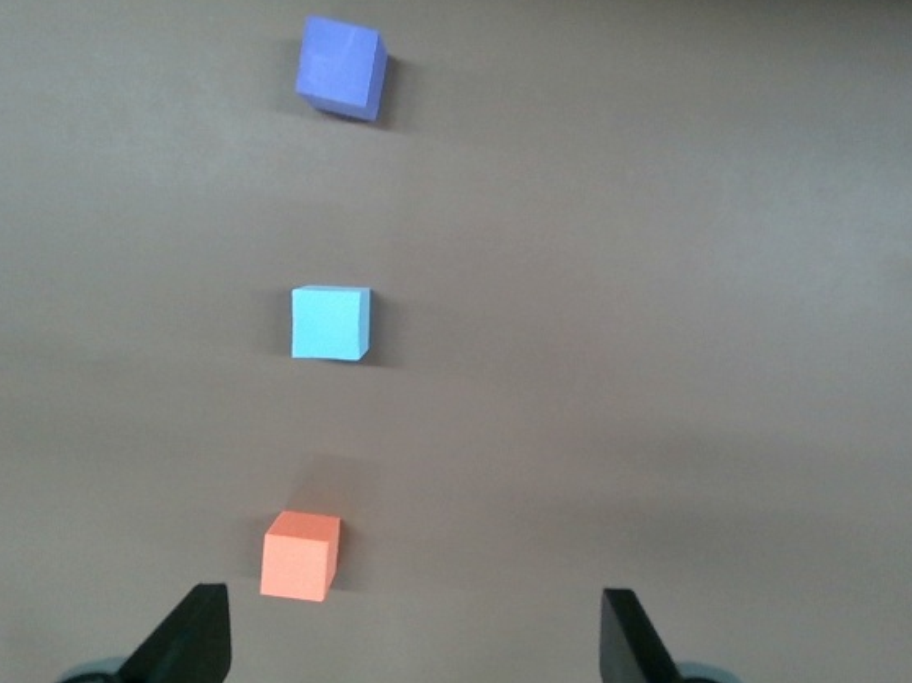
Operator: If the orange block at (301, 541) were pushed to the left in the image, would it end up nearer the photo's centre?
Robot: No
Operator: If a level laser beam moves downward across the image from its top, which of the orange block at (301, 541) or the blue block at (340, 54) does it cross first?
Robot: The blue block
